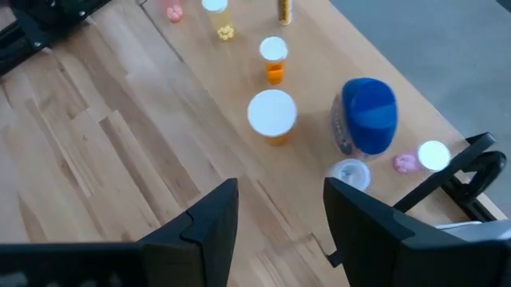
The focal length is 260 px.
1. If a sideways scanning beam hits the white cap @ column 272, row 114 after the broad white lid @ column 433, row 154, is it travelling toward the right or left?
left
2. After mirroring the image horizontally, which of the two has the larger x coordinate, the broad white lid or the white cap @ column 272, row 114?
the white cap
